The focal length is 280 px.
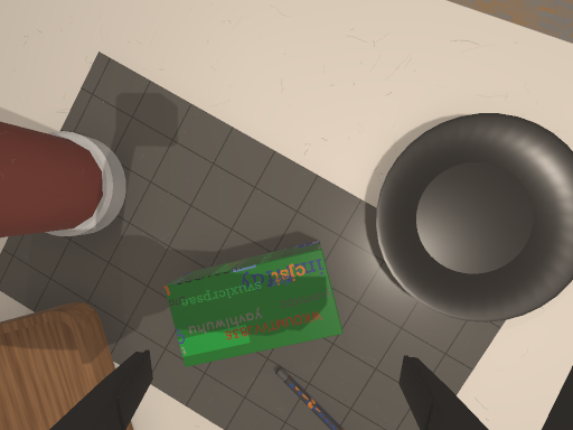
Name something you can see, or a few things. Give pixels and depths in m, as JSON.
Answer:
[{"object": "pen", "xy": [308, 400], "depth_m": 0.239}, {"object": "tray", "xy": [49, 364], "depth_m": 0.260}, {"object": "plate", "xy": [480, 217], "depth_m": 0.224}, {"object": "box", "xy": [253, 305], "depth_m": 0.201}]

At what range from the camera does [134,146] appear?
0.813 ft

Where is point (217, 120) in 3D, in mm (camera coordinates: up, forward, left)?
(83, 241, 60)

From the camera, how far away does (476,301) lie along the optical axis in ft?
0.72

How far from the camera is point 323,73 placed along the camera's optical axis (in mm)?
235

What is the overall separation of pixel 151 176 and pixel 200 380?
19.1 cm

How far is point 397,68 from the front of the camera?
23.0cm

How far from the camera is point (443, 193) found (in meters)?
0.23

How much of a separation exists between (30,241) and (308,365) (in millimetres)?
282

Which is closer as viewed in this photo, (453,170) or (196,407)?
(453,170)

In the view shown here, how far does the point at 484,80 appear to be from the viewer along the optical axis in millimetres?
226

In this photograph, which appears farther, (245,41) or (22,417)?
(22,417)

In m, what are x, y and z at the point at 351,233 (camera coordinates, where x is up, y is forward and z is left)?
(-0.016, 0.237, -0.056)

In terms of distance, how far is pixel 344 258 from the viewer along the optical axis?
0.781ft

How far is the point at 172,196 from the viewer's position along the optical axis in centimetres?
24.7

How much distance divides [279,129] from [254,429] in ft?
0.89

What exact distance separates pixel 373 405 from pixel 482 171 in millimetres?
219
